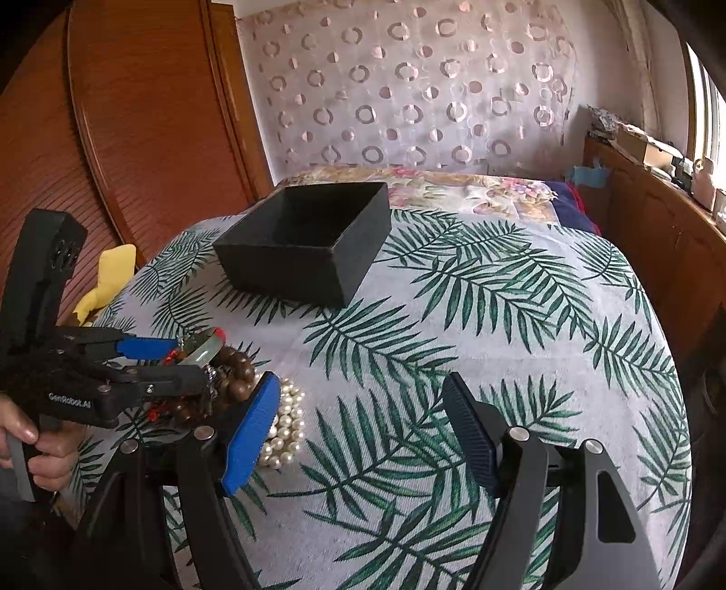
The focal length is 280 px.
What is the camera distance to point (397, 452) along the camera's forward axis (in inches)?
5.35

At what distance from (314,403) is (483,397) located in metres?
0.103

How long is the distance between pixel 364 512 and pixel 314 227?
283 mm

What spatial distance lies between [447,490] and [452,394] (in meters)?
0.061

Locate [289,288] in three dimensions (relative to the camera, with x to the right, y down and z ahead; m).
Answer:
(-0.059, -0.014, 0.224)

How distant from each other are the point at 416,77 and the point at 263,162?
1397 millimetres

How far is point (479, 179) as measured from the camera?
3.638 feet

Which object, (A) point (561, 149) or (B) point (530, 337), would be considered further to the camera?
(A) point (561, 149)

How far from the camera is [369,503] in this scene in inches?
4.62

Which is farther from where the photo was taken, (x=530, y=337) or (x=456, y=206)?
(x=456, y=206)

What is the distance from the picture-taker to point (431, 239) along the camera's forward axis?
27.3 cm

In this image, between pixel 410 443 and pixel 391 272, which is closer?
pixel 410 443

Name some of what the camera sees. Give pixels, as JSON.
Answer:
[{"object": "pearl strand", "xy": [285, 430]}]

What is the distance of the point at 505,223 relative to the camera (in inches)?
10.86

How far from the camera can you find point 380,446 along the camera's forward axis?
140 millimetres

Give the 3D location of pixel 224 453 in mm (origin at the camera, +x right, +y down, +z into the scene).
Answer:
(-39, 42, 65)

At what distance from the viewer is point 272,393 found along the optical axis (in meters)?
0.105

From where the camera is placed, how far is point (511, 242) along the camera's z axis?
0.250 meters
